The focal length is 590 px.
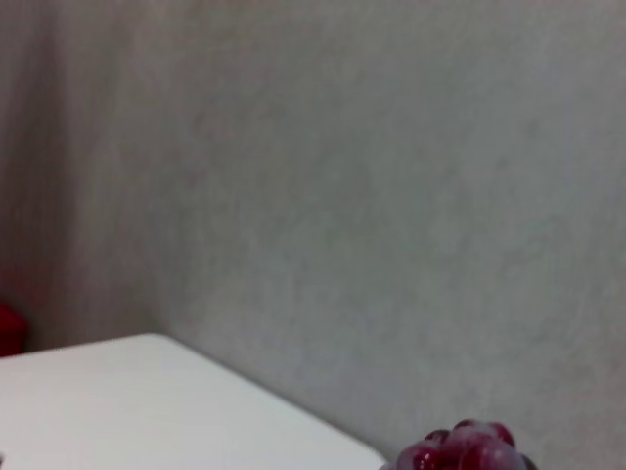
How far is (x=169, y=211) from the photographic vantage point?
2.928 ft

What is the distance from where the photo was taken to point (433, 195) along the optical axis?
0.616 m

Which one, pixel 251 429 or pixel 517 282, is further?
pixel 251 429

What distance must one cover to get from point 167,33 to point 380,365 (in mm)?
558

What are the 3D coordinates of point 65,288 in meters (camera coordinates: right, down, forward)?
(-0.470, 0.096, 1.102)

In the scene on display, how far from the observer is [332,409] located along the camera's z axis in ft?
2.365

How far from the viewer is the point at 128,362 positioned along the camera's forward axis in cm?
83.4

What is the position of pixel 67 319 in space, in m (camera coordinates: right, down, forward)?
(-0.467, 0.154, 1.104)

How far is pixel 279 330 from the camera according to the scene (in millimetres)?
768

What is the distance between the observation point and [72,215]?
1.067 meters

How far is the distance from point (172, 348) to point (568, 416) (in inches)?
22.81

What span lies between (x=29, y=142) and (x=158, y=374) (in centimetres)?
59.8

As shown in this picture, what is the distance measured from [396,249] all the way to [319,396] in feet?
0.716

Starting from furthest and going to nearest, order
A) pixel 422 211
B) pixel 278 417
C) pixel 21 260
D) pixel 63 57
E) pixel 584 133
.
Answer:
pixel 21 260 > pixel 63 57 > pixel 278 417 > pixel 422 211 > pixel 584 133

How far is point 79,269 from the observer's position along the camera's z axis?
106.7 cm

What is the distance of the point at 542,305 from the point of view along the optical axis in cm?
55.4

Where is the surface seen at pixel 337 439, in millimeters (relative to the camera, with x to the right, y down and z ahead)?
(22, 242, 710)

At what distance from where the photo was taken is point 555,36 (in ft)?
1.762

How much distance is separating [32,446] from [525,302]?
49.5 cm

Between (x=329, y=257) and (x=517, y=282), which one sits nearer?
(x=517, y=282)

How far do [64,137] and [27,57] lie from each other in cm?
19.3

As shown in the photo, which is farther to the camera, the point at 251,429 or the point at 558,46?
the point at 251,429

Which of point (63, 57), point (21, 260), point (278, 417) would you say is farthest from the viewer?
point (21, 260)
